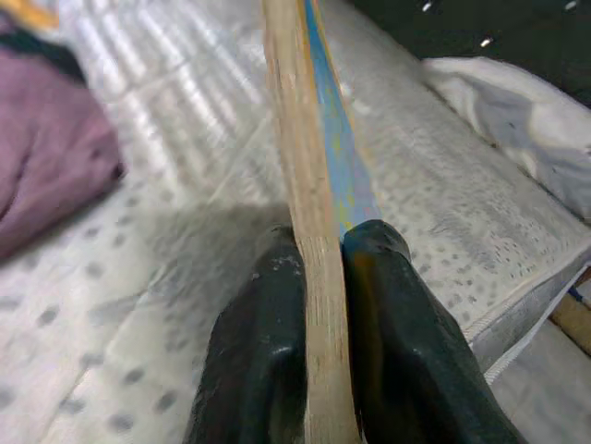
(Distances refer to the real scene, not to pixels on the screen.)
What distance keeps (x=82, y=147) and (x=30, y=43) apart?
10.0 centimetres

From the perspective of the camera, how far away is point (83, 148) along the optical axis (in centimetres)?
16.8

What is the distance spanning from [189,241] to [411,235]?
0.664 feet

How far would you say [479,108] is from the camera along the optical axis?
845 mm

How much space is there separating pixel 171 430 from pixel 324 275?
0.332 feet

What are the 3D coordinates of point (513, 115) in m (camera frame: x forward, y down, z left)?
(0.826, -0.234, -0.479)

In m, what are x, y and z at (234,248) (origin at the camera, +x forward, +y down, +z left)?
(0.209, 0.015, 0.035)

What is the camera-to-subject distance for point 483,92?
859 mm

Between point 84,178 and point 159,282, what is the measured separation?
0.182 ft

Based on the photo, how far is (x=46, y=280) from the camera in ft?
0.48

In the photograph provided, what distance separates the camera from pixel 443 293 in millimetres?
293

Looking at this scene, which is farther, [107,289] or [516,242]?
[516,242]

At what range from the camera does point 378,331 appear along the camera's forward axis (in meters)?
0.06

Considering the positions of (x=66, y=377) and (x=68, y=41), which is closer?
(x=66, y=377)

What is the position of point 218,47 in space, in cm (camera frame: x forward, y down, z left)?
(39.4, -18.2, 8.2)

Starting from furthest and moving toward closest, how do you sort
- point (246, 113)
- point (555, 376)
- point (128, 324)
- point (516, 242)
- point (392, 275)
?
point (555, 376) > point (516, 242) > point (246, 113) > point (128, 324) > point (392, 275)

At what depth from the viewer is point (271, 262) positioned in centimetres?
7.3

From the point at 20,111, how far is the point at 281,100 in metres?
0.14

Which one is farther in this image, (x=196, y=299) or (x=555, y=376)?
(x=555, y=376)

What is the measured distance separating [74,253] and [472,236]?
0.36m

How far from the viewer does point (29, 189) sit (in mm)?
139

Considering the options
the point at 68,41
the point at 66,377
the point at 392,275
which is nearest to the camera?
the point at 392,275

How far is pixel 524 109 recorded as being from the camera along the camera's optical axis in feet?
2.71
